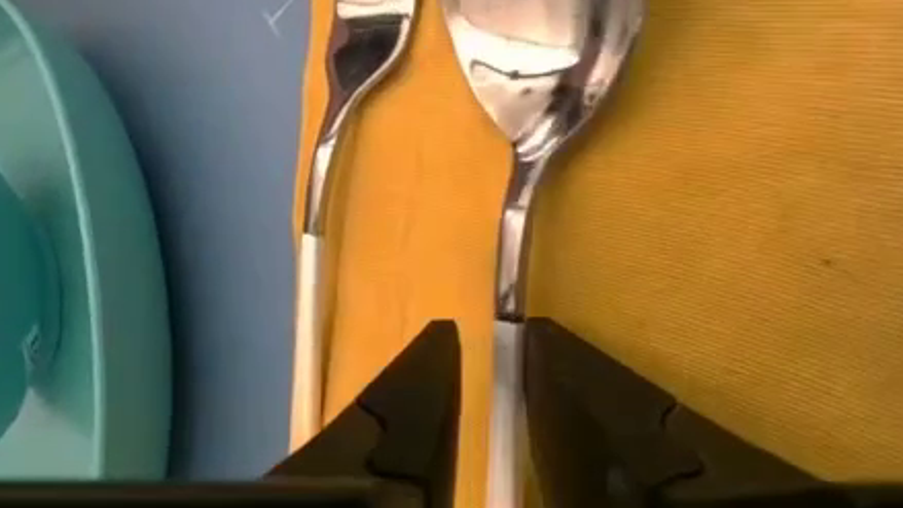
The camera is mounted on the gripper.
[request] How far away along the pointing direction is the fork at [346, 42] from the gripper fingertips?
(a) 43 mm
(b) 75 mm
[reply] a
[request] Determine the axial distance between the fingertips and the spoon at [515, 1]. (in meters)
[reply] 0.017 m
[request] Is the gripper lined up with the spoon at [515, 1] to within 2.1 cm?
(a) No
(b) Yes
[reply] a
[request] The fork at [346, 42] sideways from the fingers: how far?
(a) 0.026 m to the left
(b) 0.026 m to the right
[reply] a
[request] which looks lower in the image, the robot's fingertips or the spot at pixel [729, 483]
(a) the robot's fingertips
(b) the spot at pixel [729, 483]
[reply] b
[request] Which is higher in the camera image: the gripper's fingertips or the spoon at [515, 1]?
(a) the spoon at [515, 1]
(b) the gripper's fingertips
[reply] a
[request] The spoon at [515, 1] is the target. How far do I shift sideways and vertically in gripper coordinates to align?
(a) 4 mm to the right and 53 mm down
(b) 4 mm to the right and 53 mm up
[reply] b
